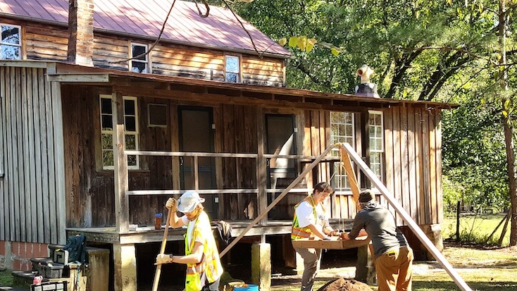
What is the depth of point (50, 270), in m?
9.13
